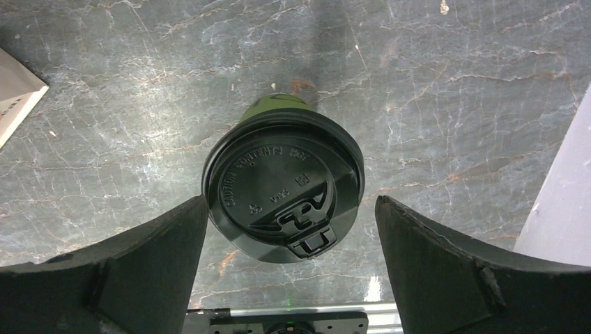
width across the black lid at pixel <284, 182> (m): 0.08
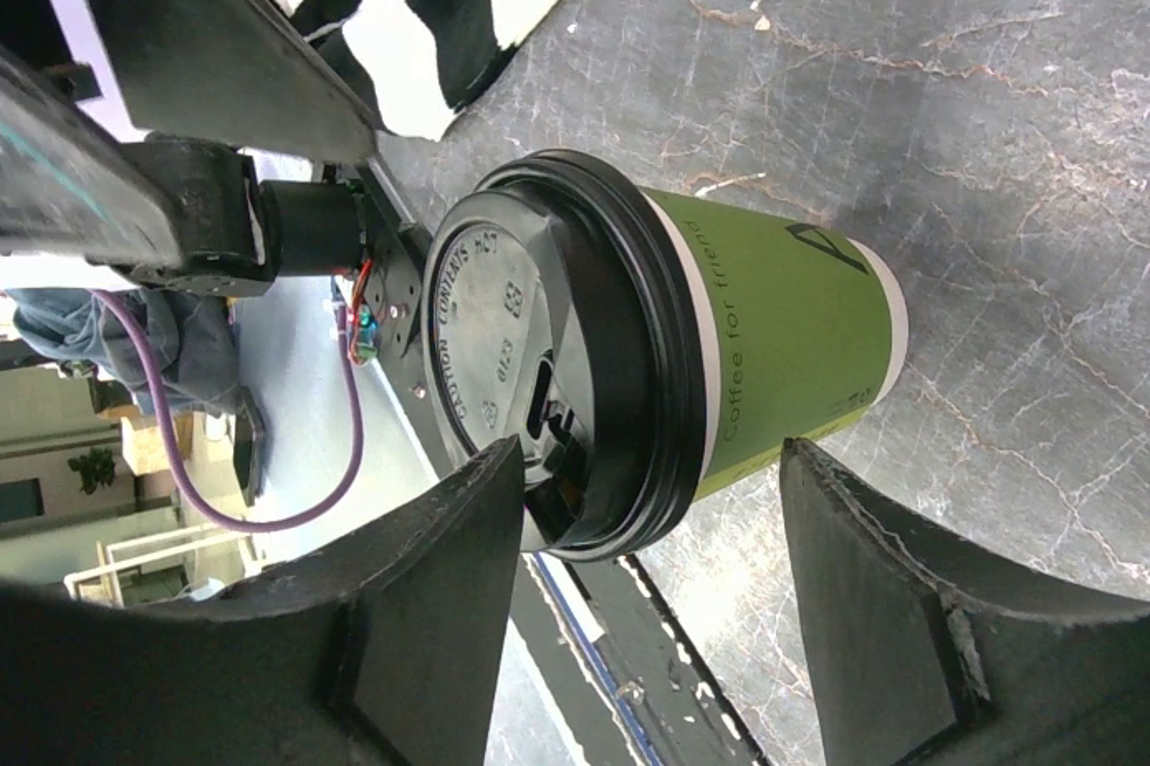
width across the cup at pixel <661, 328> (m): 0.10
